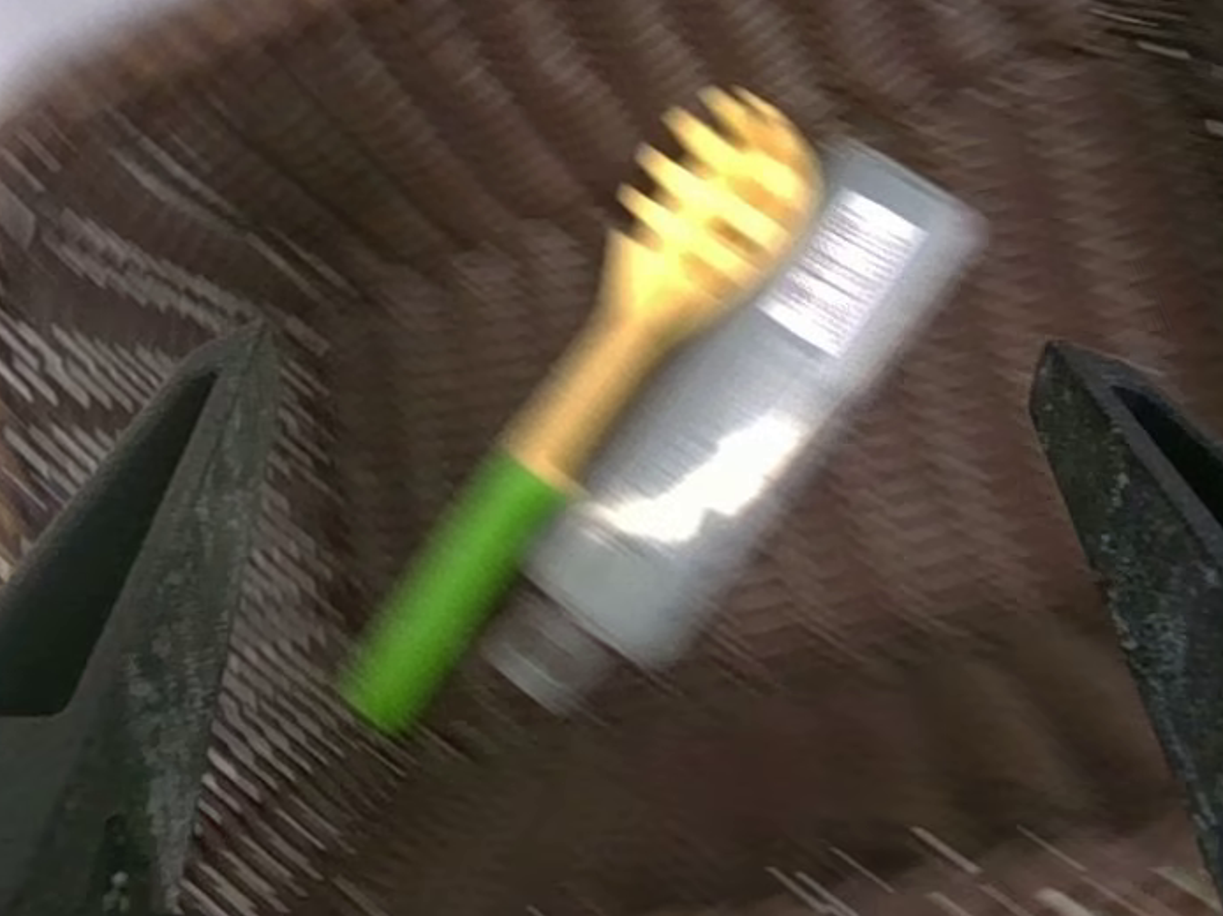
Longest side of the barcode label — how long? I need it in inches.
1.4

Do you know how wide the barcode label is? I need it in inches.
0.8

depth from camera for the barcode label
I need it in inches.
10.2

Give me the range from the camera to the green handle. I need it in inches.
10.5

